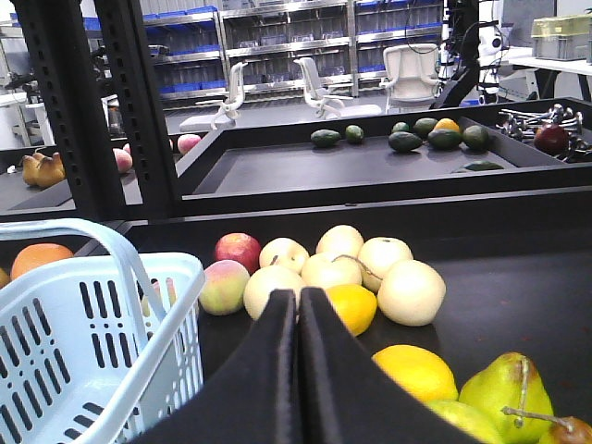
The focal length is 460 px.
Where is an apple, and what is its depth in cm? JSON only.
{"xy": [270, 277], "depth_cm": 58.6}
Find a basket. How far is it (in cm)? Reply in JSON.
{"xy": [99, 363], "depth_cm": 53.2}
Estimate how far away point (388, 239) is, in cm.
66.5
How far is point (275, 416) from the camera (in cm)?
6.4
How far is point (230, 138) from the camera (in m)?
1.585
